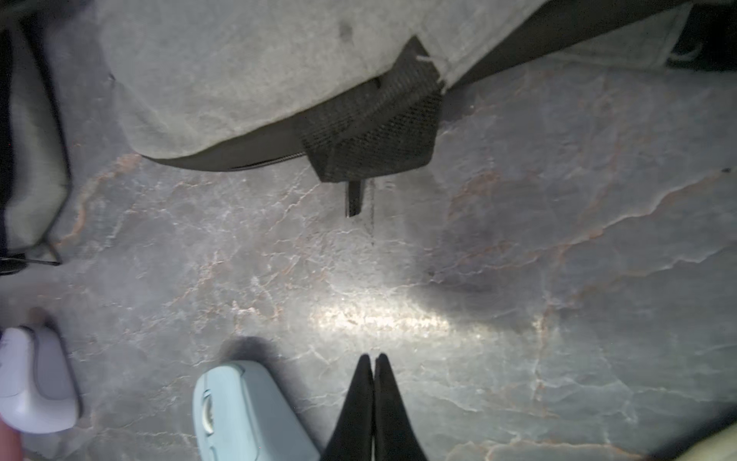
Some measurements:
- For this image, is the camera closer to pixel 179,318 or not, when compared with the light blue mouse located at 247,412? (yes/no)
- No
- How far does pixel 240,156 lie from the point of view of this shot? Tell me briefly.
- It's about 12.5cm away.
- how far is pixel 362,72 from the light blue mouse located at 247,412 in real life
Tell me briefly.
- Close to 16.7cm.
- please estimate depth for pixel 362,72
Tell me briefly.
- 8.7cm, roughly.
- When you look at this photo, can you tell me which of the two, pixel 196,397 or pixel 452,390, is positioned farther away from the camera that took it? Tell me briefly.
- Looks like pixel 196,397.
